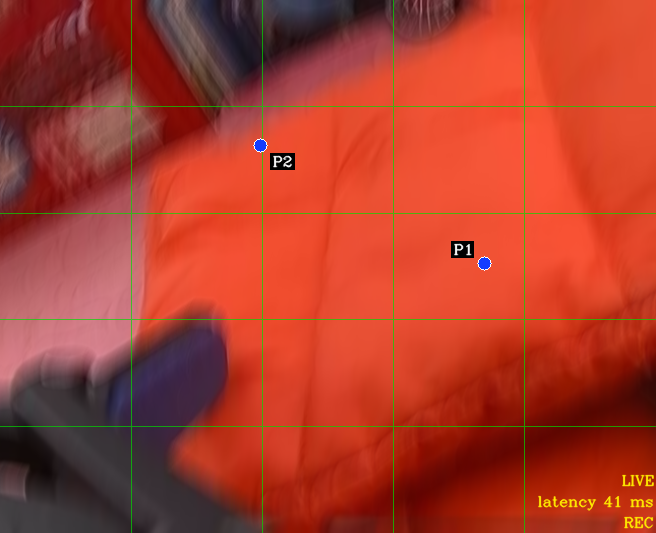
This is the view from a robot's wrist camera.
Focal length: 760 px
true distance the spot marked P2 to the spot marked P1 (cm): 10.8
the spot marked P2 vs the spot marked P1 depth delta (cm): 9.2
